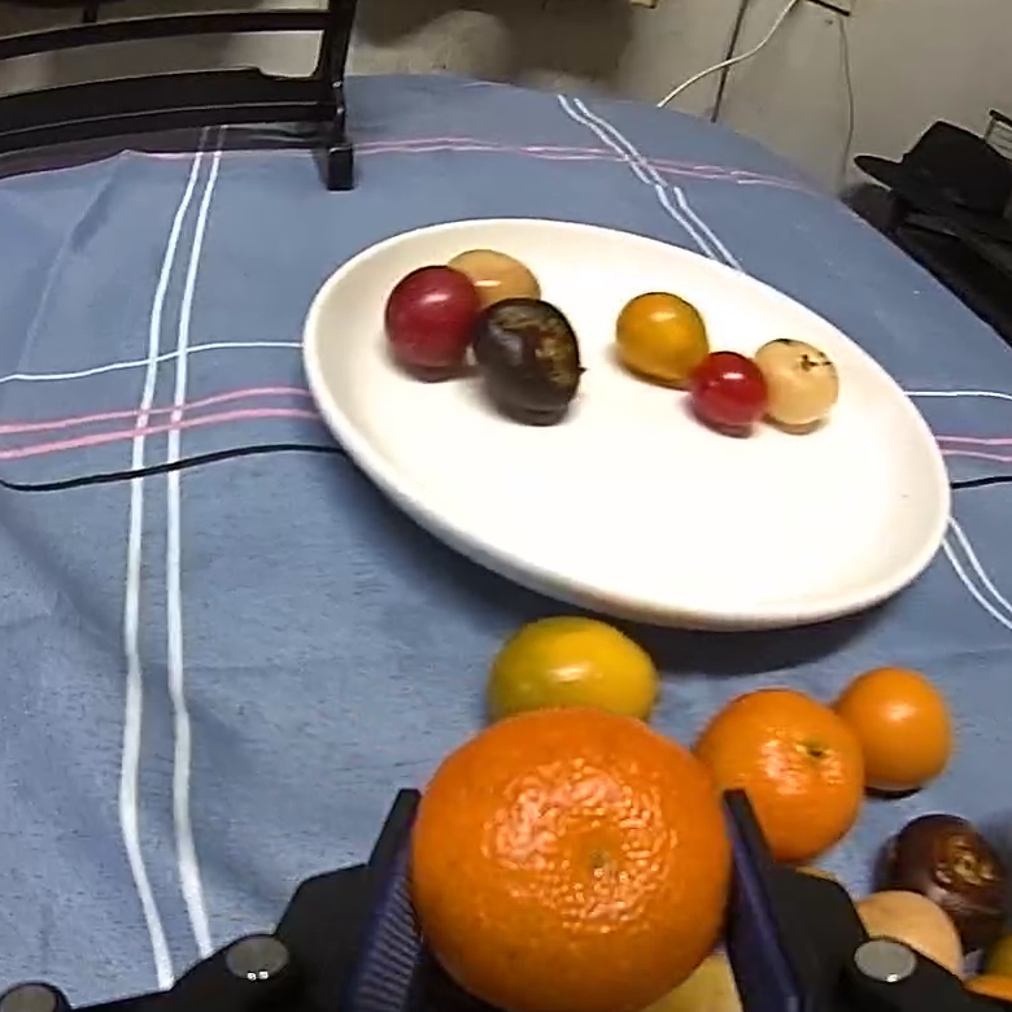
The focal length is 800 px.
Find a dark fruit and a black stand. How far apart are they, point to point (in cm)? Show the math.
Dark fruit: pixel (528, 357), depth ≈ 27.7 cm
Black stand: pixel (297, 105), depth ≈ 44.0 cm
Difference in the image plane ≈ 29.9 cm
Depth difference = 44.0 - 27.7 = 16.3 cm
Straight-line distance = √(difference in the image plane² + depth difference²) = √(29.9² + 16.3²) = 34.1 cm
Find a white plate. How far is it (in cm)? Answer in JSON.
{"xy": [629, 509], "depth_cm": 27.7}
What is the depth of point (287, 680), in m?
0.206
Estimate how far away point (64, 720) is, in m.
0.169
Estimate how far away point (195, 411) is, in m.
0.263
